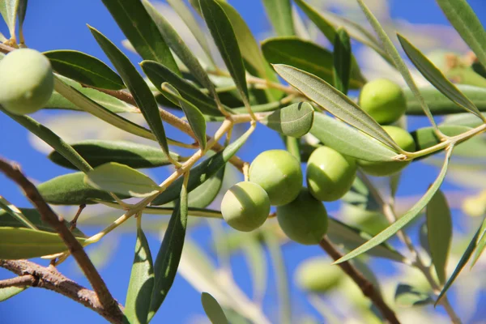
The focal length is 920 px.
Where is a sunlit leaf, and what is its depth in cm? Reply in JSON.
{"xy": [84, 69], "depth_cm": 29.9}
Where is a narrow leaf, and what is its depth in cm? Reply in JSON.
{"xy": [169, 251], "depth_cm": 29.7}
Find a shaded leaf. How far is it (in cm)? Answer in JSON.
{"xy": [116, 154], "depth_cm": 32.6}
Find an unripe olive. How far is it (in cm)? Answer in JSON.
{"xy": [277, 175], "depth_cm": 31.3}
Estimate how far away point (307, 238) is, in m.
0.34
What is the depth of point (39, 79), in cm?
24.0
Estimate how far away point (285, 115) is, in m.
0.30
